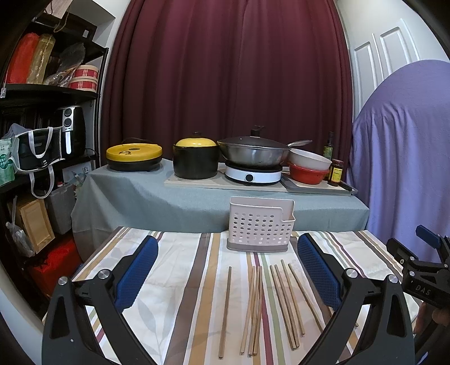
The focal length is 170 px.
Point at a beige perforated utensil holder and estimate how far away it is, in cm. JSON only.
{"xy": [261, 223], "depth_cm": 44.6}
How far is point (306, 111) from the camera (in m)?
0.980
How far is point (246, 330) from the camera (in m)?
0.231
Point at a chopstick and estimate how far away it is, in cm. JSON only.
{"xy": [228, 282], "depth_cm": 35.7}
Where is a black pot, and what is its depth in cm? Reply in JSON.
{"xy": [196, 156], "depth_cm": 70.2}
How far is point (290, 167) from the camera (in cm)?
76.6
